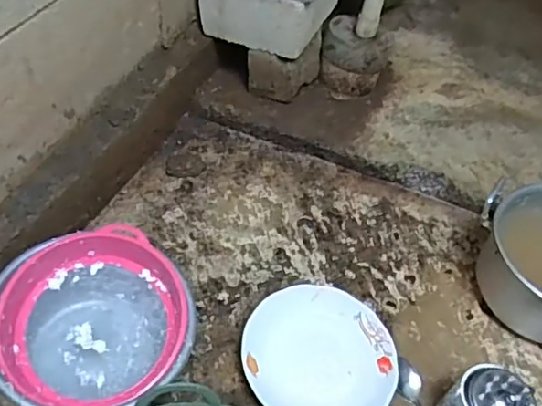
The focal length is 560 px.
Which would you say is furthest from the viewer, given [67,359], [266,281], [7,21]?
[266,281]

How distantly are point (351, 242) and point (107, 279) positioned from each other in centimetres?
37.6

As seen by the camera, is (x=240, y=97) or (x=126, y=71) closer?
(x=126, y=71)

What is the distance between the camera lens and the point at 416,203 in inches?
37.06

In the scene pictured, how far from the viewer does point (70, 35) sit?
681 millimetres

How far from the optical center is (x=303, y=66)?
0.995m

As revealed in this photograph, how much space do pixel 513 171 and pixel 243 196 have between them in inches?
17.98

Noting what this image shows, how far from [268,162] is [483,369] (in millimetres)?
470

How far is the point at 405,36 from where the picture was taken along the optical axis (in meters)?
1.197

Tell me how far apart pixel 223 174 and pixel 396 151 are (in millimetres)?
295

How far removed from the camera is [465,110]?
1.082 m

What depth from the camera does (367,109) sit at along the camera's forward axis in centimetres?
103.7

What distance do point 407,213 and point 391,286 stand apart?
0.145m

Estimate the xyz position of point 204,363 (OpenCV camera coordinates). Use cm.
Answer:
(-8.7, 20.9, 72.9)

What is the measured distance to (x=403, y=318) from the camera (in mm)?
807

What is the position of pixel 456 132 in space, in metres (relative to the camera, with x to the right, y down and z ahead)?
(0.325, -0.124, 1.020)

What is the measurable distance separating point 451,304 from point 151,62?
22.93 inches

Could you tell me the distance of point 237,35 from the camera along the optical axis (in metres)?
0.931

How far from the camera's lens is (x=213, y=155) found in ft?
3.129

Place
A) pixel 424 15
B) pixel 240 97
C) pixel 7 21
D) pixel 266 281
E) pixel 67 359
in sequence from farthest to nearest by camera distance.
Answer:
pixel 424 15
pixel 240 97
pixel 266 281
pixel 67 359
pixel 7 21

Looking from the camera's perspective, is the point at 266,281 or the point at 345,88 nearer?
the point at 266,281

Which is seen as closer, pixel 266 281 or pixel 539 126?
pixel 266 281

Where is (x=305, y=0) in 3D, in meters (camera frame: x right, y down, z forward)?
(0.051, -0.305, 0.859)
